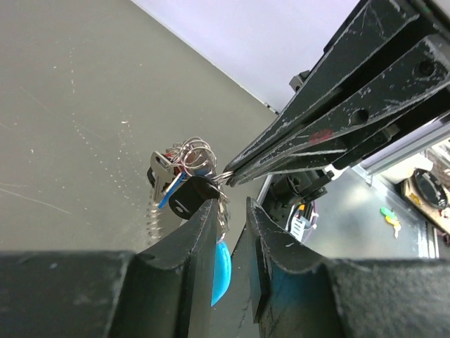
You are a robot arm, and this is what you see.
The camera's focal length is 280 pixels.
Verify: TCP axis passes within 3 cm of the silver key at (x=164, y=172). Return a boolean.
false
